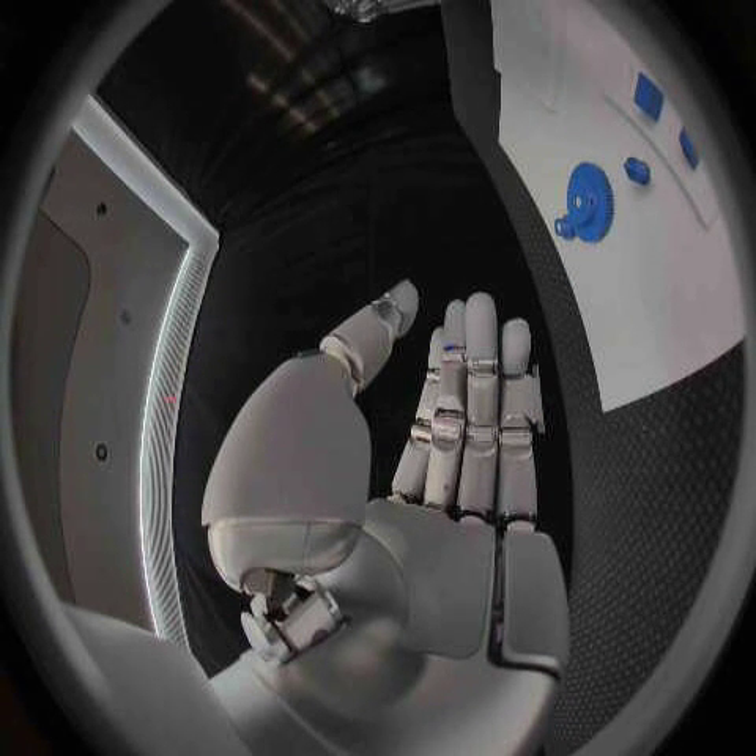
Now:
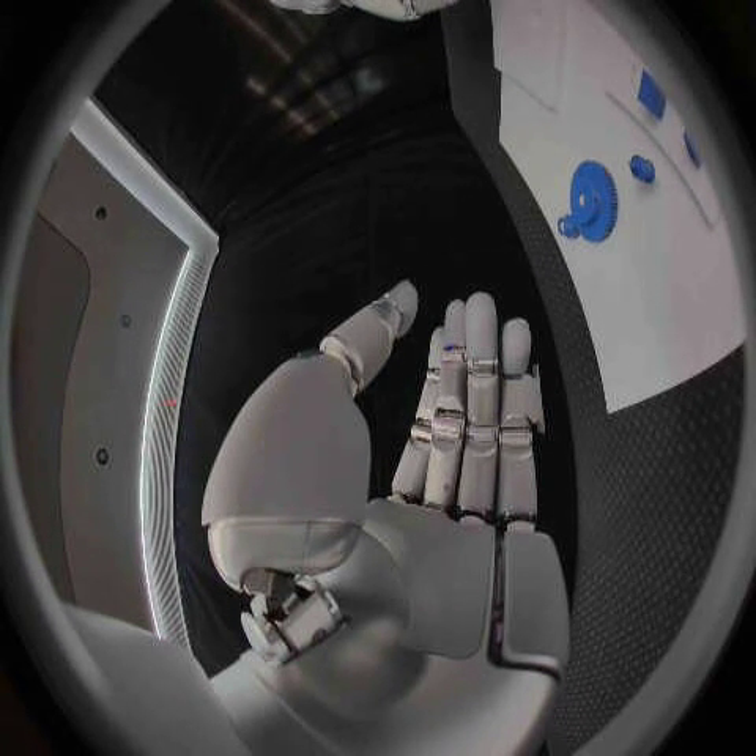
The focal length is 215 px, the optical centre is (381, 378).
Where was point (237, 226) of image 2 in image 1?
[237, 223]
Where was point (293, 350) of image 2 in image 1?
[293, 350]
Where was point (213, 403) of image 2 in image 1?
[213, 401]
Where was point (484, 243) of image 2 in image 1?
[483, 243]
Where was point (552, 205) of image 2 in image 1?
[549, 206]
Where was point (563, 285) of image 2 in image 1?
[560, 286]
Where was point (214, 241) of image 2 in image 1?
[215, 239]
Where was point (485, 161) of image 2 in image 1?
[485, 161]
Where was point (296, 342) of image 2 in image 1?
[296, 341]
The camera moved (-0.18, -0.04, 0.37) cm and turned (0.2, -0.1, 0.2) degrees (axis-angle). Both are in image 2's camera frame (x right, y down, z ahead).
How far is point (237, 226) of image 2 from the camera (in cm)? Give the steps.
Match in image 1: (237, 223)
Lens distortion: too large to triangulate
Depth: about 132.9 cm
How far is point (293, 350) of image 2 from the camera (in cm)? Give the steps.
Match in image 1: (293, 350)
Lens distortion: small
With the camera's turn undone = (293, 350) rotated by (-0.2, 0.1, -0.2) degrees = (293, 351)
Shift in y = 351 - 350 = 1 px, too small to triangulate
Depth: about 80.8 cm
